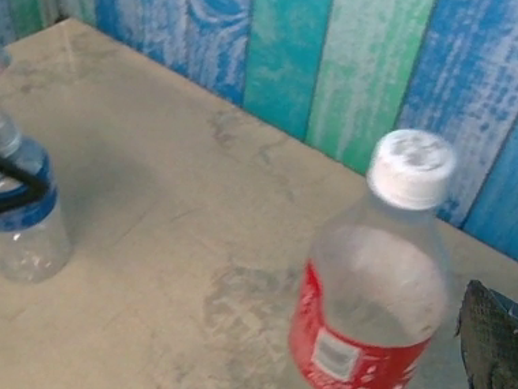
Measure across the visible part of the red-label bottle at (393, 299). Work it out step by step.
Physical span ≈ 6.9 cm
Endpoints: (304, 277), (445, 313)
Apparent span = √((445 − 304)² + (313 − 277)²) = 146 px
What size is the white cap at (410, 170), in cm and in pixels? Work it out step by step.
Physical span ≈ 3.2 cm
Endpoints: (398, 207), (424, 131)
Apparent span = √((424 − 398)² + (207 − 131)²) = 80 px
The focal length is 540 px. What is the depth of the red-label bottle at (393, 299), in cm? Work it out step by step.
Distance = focal length × physical span ÷ apparent span = 540 × 6.9 ÷ 146 = 25.5 cm
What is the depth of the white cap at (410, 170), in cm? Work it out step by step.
Distance = focal length × physical span ÷ apparent span = 540 × 3.2 ÷ 80 = 21.6 cm
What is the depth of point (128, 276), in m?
0.46
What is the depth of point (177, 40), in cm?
69.7
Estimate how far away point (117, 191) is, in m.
0.54
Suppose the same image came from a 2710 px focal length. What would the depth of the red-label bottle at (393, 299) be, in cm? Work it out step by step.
Distance = focal length × physical span ÷ apparent span = 2710 × 6.9 ÷ 146 = 128.1 cm
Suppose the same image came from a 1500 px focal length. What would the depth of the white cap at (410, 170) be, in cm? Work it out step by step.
Distance = focal length × physical span ÷ apparent span = 1500 × 3.2 ÷ 80 = 60.0 cm
